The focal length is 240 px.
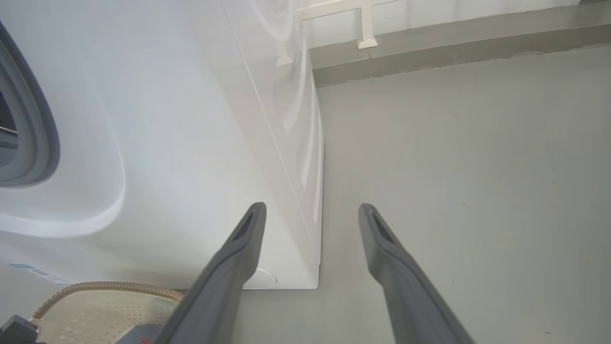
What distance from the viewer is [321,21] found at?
0.936 meters

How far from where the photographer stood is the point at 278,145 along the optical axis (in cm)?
24.7

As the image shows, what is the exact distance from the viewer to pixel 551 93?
62.1cm

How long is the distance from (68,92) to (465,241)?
21.74 inches

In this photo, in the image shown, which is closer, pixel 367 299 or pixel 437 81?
pixel 367 299

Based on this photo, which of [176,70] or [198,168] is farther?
[198,168]

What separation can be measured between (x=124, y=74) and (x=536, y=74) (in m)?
1.041

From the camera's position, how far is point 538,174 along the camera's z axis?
471 millimetres

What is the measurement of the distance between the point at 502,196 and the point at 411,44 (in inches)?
26.42

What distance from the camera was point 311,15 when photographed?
0.890 meters

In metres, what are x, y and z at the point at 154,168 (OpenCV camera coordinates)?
(-0.124, -0.018, 0.192)

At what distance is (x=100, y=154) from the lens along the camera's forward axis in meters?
0.210

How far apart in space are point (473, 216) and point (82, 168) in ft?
1.948

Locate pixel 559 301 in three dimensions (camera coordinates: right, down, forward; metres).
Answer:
(0.376, 0.164, 0.325)

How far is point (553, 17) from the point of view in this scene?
2.501ft

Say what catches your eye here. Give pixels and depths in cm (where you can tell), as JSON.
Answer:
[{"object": "blue label", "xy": [34, 272]}, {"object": "grey rubber gasket", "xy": [45, 139], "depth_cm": 19.9}]

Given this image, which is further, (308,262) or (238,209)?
(308,262)

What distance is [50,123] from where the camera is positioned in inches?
7.35
